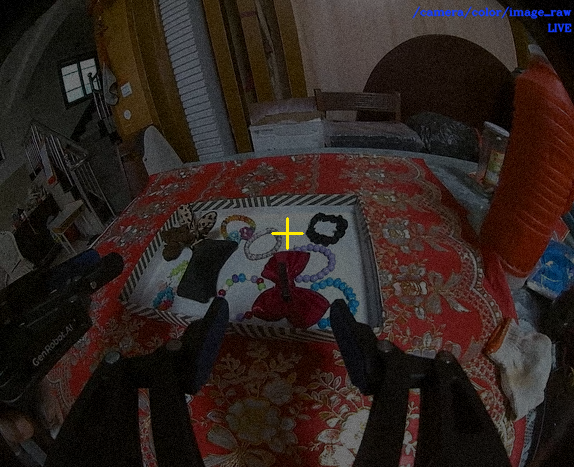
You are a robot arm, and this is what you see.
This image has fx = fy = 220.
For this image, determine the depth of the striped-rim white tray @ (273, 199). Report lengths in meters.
0.361
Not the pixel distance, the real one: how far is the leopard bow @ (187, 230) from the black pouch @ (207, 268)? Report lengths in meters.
0.110
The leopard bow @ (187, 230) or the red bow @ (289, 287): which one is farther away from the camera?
leopard bow
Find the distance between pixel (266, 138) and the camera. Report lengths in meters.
0.697
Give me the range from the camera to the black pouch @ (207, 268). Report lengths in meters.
0.272
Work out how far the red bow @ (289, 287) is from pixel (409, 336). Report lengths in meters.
0.147
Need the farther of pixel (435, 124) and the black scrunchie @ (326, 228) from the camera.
pixel (435, 124)
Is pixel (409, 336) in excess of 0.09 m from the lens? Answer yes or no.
Yes
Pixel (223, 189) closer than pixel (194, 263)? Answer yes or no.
No
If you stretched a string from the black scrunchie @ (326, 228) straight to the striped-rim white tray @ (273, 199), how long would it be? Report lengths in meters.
0.101
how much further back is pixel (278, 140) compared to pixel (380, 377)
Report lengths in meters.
0.631
